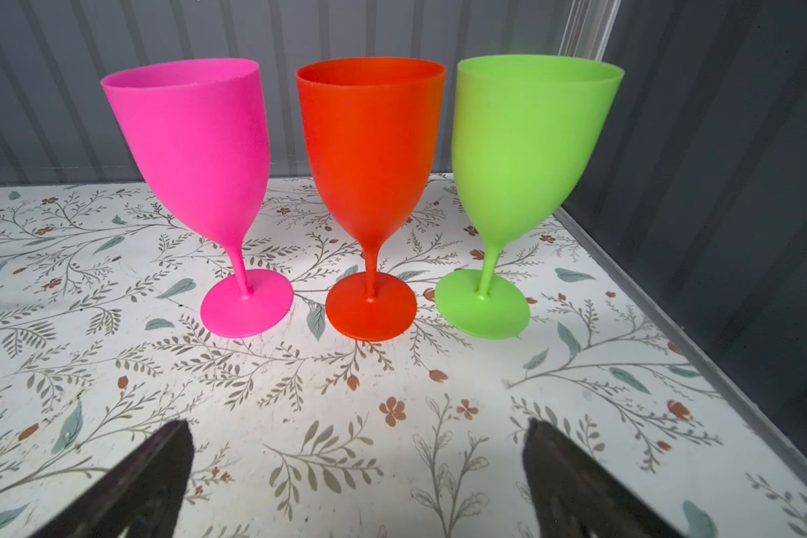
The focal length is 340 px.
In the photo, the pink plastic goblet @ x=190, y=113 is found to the left of the gripper.
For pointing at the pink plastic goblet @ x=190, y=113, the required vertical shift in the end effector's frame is up.
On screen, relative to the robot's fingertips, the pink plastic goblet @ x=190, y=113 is higher.
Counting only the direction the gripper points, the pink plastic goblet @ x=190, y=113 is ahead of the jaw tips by 0.12 m.
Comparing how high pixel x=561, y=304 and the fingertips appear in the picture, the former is higher.
